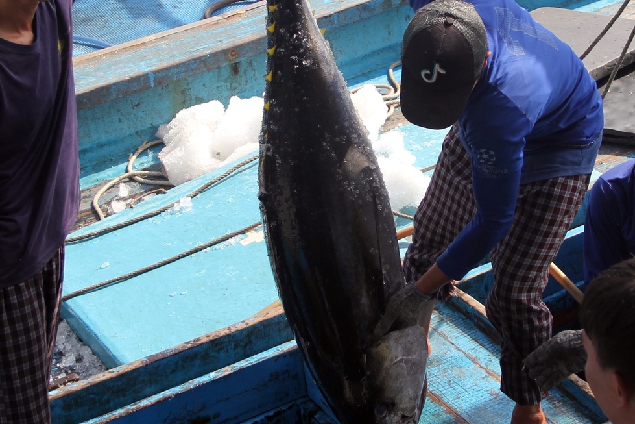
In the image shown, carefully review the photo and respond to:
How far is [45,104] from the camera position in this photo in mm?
2553

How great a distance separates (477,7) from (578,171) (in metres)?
0.57

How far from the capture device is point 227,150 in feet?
16.4

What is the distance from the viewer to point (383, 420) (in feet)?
9.16

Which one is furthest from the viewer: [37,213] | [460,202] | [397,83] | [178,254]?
[397,83]

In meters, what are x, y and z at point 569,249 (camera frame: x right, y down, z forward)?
(0.98, 0.15, 3.97)

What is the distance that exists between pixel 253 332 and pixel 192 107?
6.10ft

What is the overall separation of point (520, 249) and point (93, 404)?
149 centimetres

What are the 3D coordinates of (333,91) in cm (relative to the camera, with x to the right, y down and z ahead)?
(4, -31, 263)

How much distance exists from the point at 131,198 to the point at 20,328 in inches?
89.8

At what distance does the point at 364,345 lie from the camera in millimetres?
2708

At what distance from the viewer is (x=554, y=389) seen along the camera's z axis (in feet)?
11.4

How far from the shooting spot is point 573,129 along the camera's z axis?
296cm

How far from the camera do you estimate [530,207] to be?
300cm

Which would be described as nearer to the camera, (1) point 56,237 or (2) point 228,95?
(1) point 56,237

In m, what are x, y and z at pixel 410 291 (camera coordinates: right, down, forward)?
(0.25, 0.21, 2.72)

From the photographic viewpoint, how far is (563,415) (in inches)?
132

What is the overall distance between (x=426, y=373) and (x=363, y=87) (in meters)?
2.34

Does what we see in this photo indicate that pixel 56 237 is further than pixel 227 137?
No

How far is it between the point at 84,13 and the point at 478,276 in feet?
11.9

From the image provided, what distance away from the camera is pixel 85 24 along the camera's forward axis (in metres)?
6.33

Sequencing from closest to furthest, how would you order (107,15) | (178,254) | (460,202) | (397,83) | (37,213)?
(37,213), (460,202), (178,254), (397,83), (107,15)

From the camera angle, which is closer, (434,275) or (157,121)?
(434,275)
